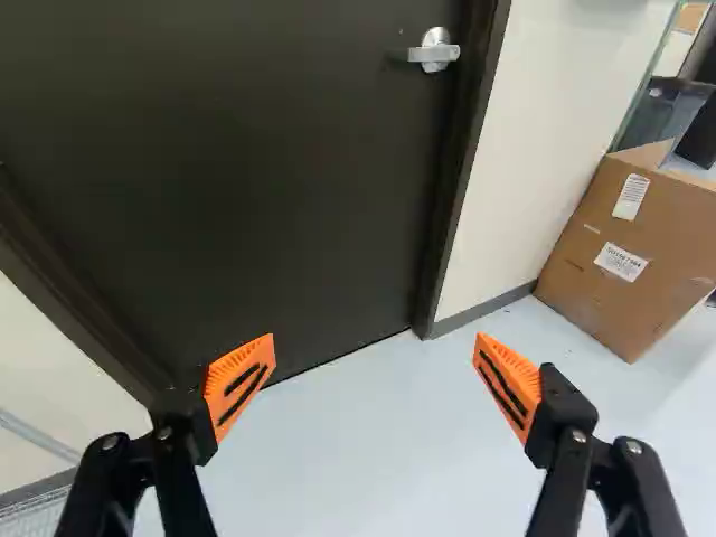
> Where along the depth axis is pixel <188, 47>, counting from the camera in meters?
It's about 0.427 m away.
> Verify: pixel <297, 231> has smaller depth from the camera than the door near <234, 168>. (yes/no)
No
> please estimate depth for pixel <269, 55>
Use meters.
Somewhere near 0.471 m.
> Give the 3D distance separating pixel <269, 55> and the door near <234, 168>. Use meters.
My estimate is 0.216 m.
